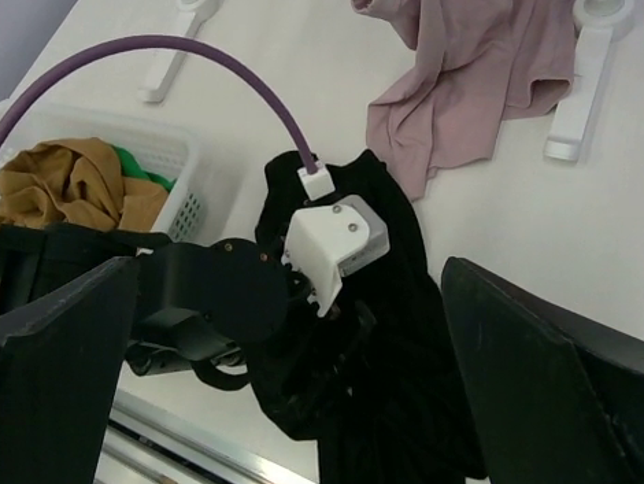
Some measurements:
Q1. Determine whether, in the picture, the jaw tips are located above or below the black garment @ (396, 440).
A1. In the picture, the jaw tips are above the black garment @ (396, 440).

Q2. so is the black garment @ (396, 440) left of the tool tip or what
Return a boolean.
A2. False

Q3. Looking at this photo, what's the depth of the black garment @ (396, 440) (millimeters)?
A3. Its depth is about 428 mm.

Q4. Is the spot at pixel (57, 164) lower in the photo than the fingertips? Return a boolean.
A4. False.

